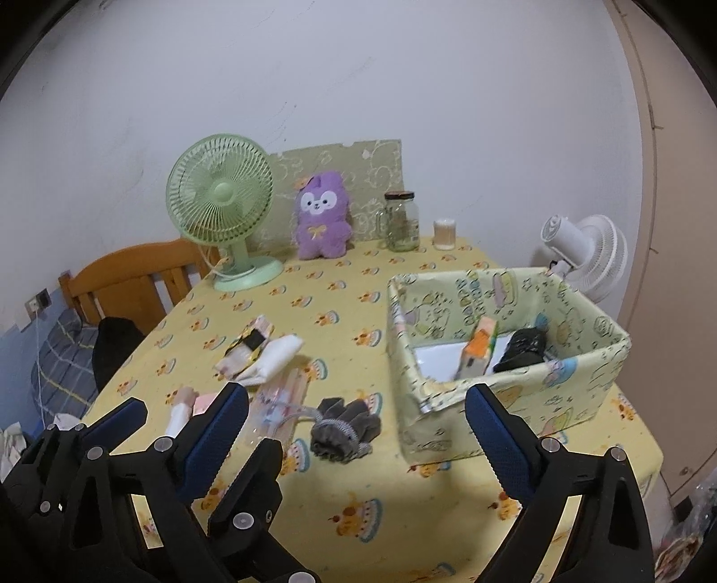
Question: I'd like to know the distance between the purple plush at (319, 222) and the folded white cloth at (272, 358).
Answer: 0.435 m

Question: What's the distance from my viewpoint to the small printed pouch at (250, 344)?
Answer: 0.266 m

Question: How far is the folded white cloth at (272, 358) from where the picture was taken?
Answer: 0.261 m

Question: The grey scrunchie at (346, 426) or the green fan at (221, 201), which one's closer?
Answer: the grey scrunchie

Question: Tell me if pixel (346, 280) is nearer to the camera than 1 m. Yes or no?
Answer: yes

